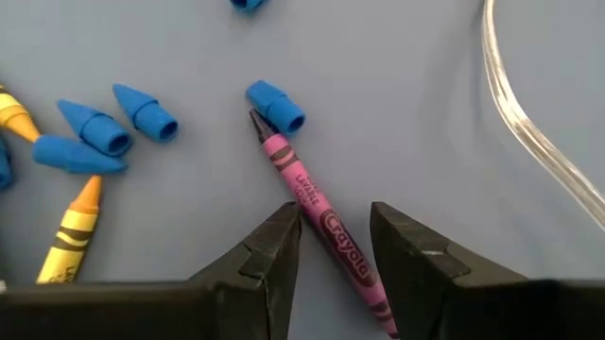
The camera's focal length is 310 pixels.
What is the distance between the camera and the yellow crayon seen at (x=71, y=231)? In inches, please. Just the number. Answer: 3.5
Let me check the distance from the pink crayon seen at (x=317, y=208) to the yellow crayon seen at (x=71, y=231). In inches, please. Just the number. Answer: 2.9
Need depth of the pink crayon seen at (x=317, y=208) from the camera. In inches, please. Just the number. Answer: 4.0
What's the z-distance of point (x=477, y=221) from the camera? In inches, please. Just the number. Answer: 4.5
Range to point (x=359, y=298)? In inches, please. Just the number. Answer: 4.1
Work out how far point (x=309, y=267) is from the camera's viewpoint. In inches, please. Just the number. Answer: 4.0
